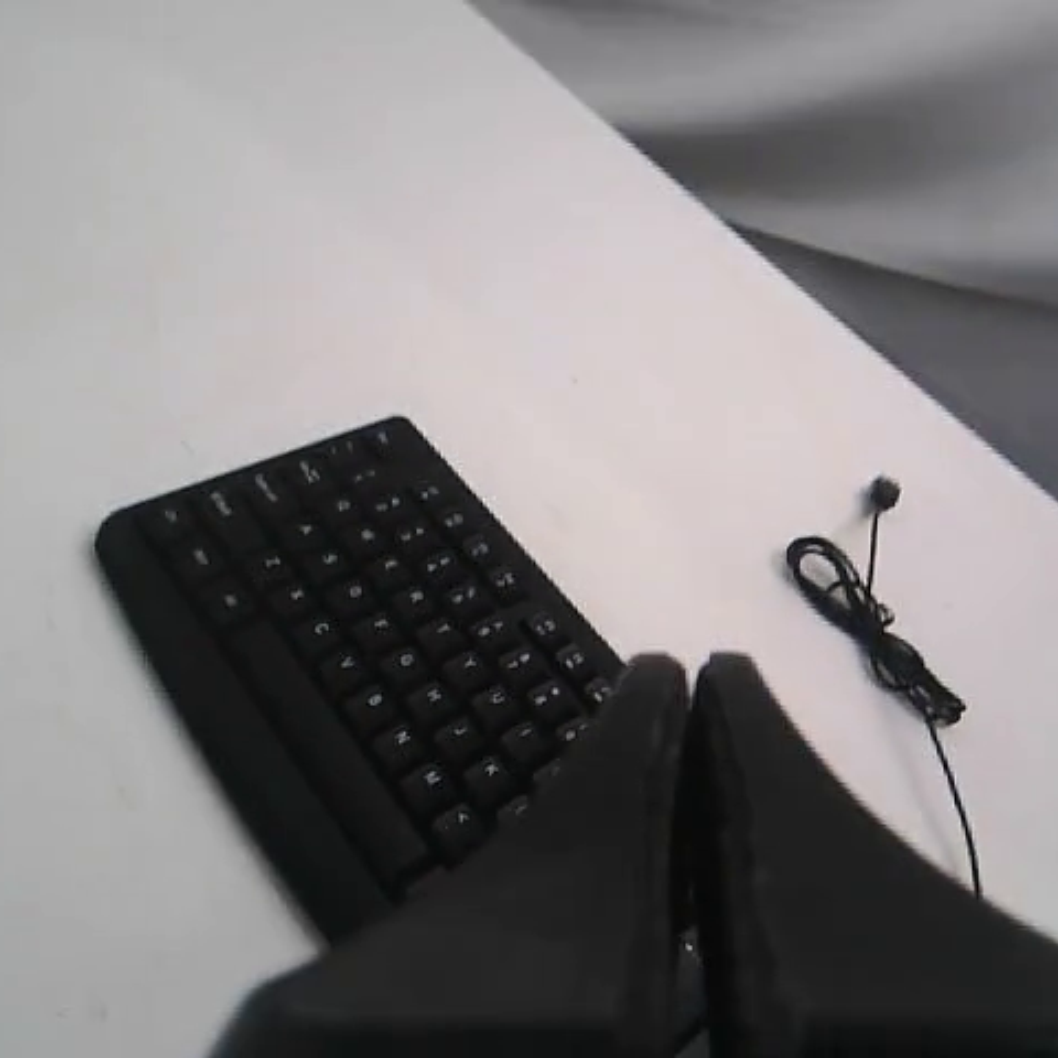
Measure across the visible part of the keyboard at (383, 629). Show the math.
True size ≈ 14.8 cm
Endpoints: (199, 744), (519, 546)
Size in pixels = √((519 - 199)² + (744 - 546)²) = 376 px
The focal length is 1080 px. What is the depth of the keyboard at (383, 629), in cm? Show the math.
Distance = focal length · true size / size in pixels = 1080 · 14.8 / 376 = 42.5 cm
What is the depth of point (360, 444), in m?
0.493
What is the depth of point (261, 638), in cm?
41.0
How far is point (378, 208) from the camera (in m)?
0.666
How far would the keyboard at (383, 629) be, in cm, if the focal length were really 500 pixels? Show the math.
Distance = focal length · true size / size in pixels = 500 · 14.8 / 376 = 19.7 cm
